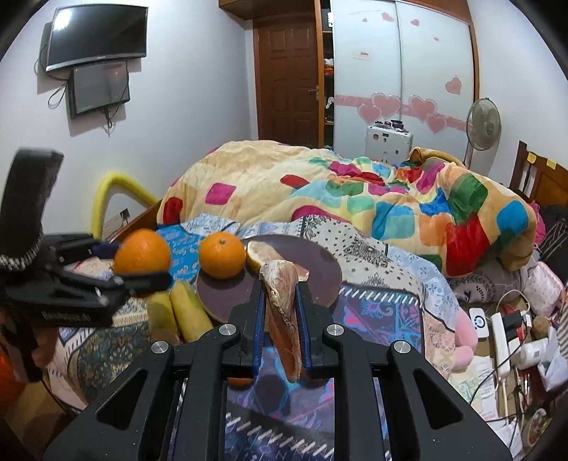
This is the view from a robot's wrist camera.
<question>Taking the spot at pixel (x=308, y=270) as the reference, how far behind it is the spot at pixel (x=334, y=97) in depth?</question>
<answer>137 centimeters</answer>
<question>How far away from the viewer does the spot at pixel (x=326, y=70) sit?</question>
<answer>155 centimeters</answer>
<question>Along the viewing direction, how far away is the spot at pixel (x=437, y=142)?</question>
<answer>146 centimeters</answer>
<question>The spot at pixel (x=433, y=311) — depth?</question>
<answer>36 centimeters</answer>
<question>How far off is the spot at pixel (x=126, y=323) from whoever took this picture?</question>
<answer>23 centimeters</answer>
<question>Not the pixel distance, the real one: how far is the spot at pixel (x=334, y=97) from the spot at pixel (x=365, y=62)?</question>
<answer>47 centimeters</answer>
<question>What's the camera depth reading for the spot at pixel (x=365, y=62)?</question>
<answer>137 centimeters</answer>
